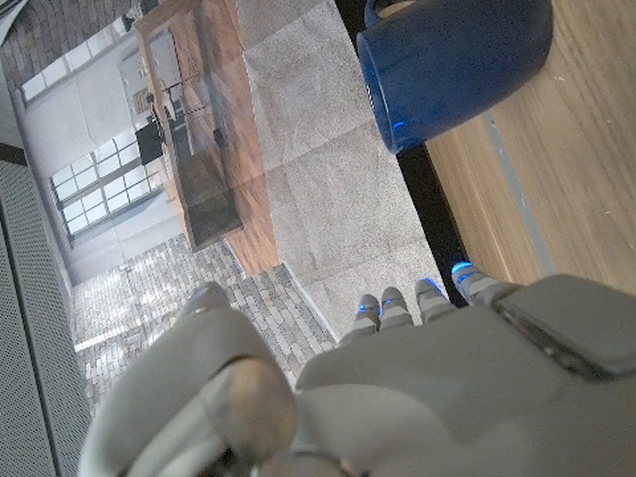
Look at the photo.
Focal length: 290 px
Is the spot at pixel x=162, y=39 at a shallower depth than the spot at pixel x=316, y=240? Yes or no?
No.
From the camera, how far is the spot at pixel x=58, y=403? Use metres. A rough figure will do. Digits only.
1.11
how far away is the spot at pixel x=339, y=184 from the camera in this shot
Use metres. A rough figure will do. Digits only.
0.54
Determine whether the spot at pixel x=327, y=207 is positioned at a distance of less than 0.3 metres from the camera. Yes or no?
No.
